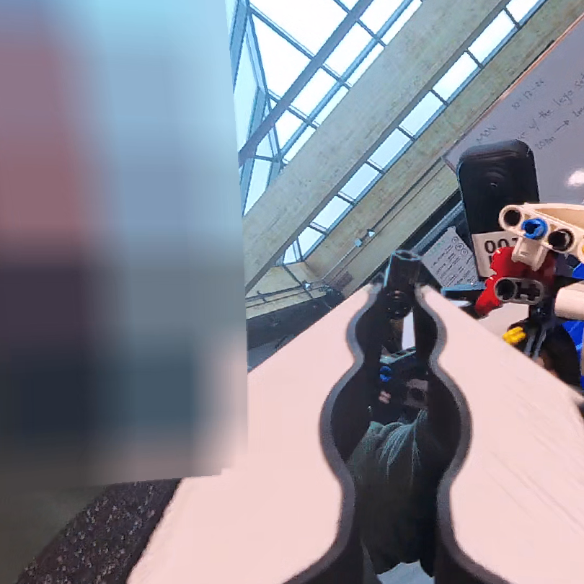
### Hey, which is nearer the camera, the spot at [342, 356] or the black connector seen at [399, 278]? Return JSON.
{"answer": "spot at [342, 356]"}

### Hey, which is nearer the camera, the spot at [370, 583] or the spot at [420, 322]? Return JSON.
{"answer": "spot at [420, 322]"}

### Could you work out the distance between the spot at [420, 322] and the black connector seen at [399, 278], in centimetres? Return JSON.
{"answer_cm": 2.0}

